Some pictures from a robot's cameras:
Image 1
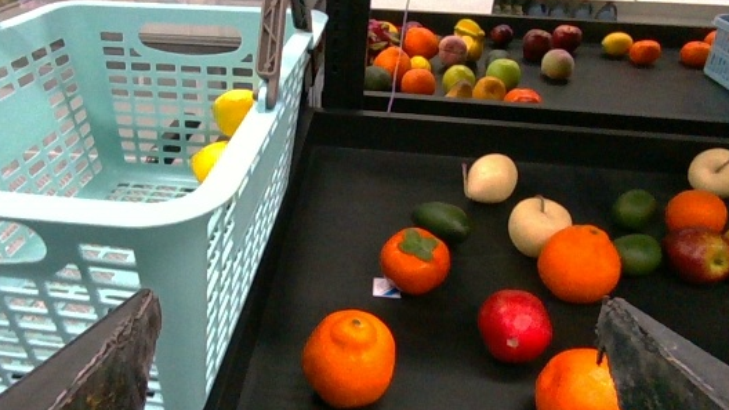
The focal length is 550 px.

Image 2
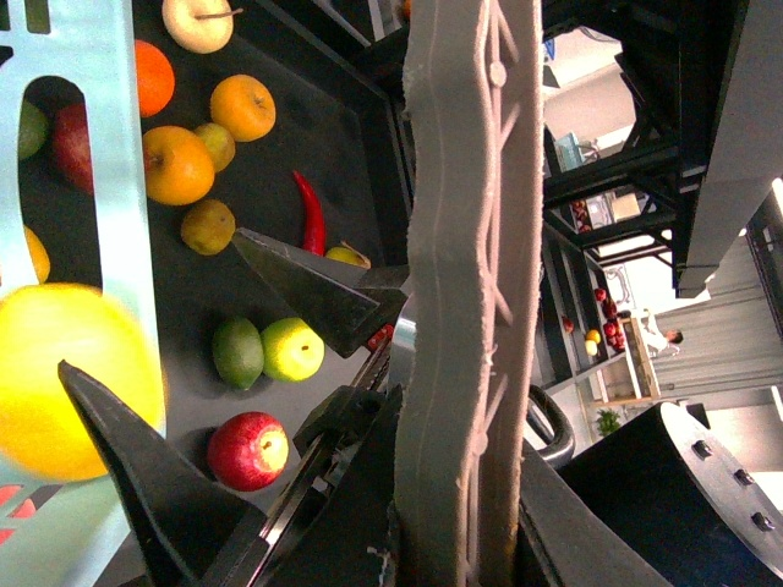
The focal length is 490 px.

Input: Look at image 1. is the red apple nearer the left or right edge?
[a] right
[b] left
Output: a
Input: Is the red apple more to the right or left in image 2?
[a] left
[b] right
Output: a
